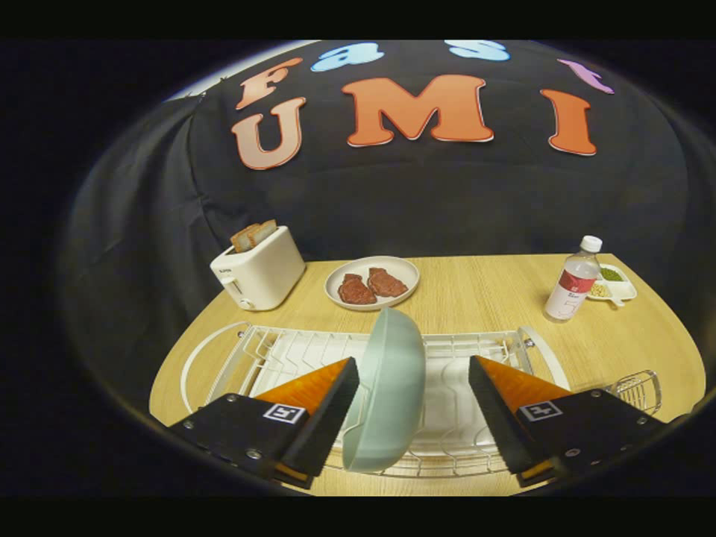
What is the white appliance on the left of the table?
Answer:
A toaster
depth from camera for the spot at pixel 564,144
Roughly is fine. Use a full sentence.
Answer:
Relative to the camera, the spot at pixel 564,144 sits at a depth of 331 millimetres.
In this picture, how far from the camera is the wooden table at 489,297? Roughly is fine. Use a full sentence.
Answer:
The scene depth at the wooden table at 489,297 is 408 millimetres.
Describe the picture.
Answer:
A gripper's two fingers are at a pale green dish above a white wire dish rack on a wooden table, with a toaster, a plate of meat, a bottle and a small dish behind, and colourful letters on a black curtain.
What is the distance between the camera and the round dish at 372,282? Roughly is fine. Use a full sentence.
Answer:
From the viewpoint of this photo, the round dish at 372,282 is 513 millimetres away.
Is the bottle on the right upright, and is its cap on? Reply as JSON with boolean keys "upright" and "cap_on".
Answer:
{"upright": true, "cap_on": true}
